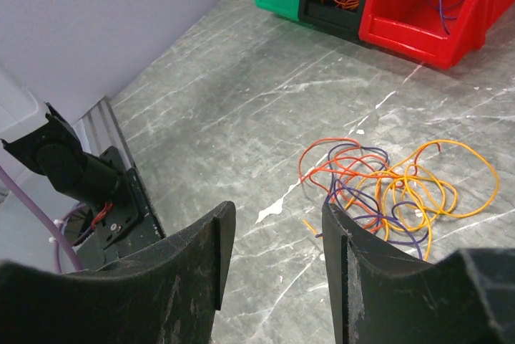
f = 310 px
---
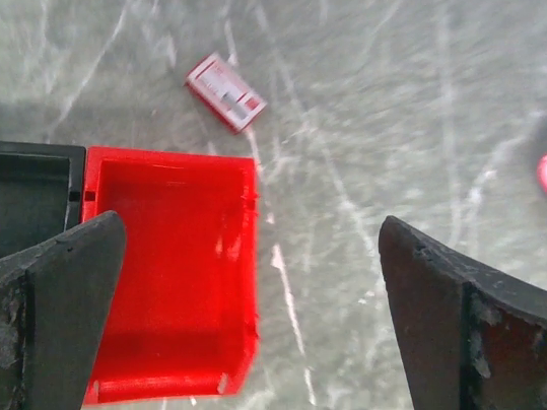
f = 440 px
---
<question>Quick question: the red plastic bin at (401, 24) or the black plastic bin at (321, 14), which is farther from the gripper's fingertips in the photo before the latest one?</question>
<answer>the black plastic bin</answer>
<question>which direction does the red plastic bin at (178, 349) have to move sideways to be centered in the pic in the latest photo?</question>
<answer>right</answer>
